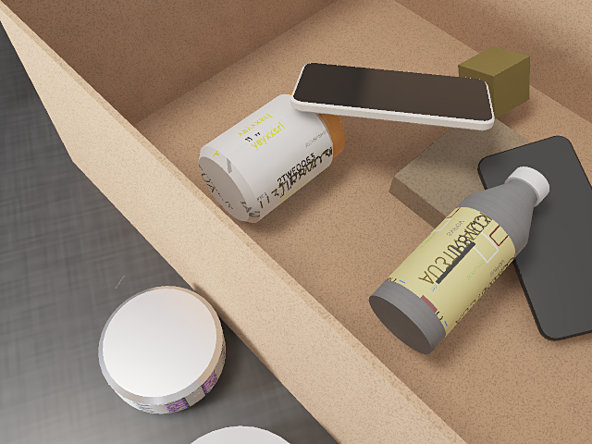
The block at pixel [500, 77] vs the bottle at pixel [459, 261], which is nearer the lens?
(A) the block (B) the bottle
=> (B) the bottle
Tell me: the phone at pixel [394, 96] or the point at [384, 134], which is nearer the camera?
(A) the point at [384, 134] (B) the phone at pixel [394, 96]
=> (B) the phone at pixel [394, 96]
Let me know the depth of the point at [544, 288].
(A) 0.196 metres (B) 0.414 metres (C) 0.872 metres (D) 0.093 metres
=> (B) 0.414 metres
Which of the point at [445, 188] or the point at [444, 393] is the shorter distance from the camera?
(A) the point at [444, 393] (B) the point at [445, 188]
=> (A) the point at [444, 393]
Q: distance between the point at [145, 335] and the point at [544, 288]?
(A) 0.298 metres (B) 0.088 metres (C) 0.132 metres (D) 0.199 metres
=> (A) 0.298 metres
